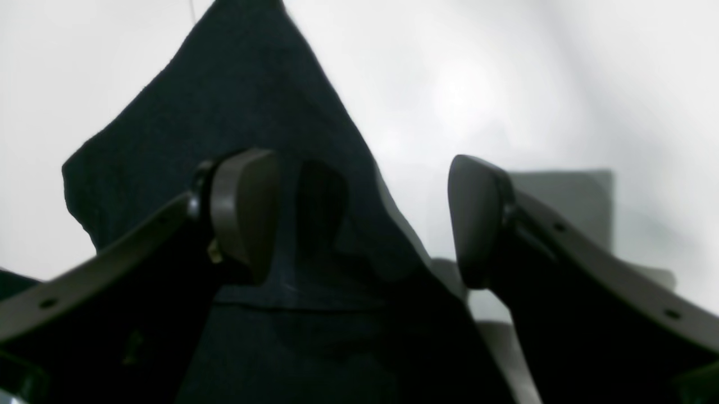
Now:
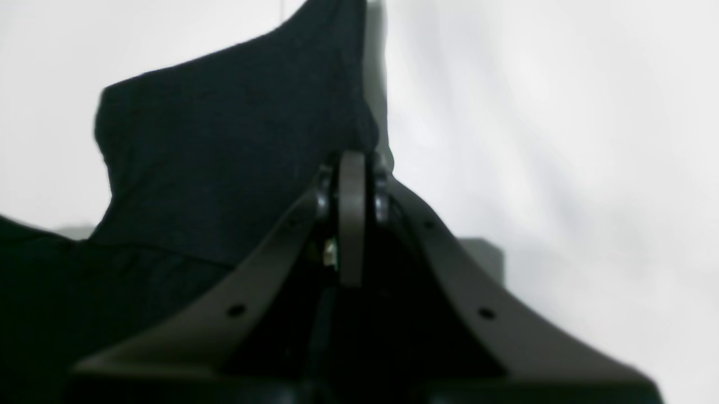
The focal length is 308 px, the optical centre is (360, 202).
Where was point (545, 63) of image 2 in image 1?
[467, 44]
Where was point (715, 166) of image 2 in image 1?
[697, 132]
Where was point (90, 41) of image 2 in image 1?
[60, 116]
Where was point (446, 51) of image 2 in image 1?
[359, 55]
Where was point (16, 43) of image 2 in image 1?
[10, 130]
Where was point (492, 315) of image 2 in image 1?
on the gripper
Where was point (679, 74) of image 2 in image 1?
[636, 19]
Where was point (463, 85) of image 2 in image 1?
[383, 89]
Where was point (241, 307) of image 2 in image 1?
on the gripper
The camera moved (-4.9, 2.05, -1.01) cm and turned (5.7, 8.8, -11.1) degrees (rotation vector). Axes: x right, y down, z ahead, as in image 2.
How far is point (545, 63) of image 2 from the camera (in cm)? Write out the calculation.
Same point in image 1: (467, 44)
Lens distortion: small
Corrected for the turn = (467, 44) rotated by (-5.7, -8.8, 11.1) degrees = (436, 104)
Disparity in x = 436 - 545 = -109 px
Pixels from centre = 436 - 360 = 76 px
Depth = (focal length * move right - pixels from centre * move ahead) / disparity = (308 * (-4.9) - 76 * (-1.01)) / (-109) = (-1509.2 - (-76.76)) / (-109) = -1432.44 / (-109) = 13.1 cm
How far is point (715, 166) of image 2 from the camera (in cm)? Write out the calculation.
Same point in image 1: (697, 132)
Lens distortion: too large to triangulate
Estimated depth ~ 11.4 cm
